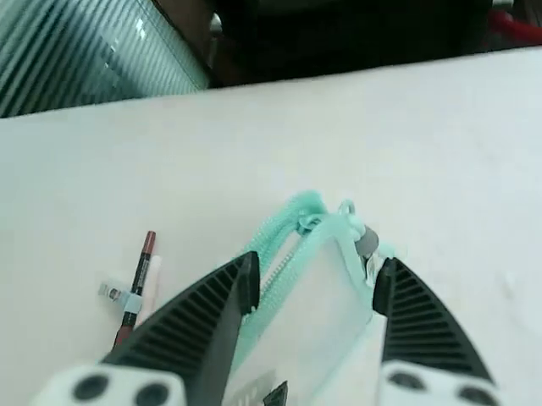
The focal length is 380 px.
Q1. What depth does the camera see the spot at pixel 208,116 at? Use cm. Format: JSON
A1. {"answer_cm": 44.5}

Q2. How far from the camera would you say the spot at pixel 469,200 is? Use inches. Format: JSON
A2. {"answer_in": 12.9}

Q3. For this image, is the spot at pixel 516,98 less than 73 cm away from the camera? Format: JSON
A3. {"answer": true}

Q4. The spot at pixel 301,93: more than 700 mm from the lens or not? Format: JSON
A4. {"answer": false}

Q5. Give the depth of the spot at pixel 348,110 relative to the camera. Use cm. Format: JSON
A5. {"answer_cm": 39.8}

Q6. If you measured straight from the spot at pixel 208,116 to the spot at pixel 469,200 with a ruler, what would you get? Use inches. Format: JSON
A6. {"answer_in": 11.4}

